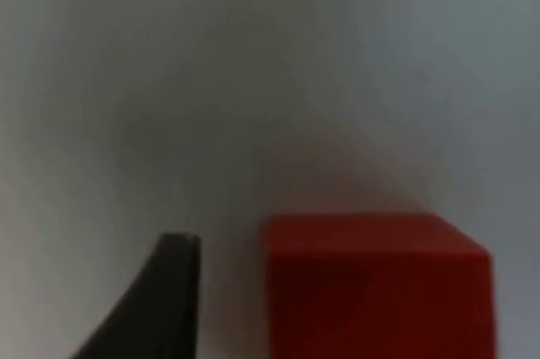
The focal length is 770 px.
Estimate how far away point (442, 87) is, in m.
0.22
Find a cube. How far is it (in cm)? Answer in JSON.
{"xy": [376, 289], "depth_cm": 17.3}
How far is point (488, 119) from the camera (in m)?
0.22
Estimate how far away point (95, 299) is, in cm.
22.6
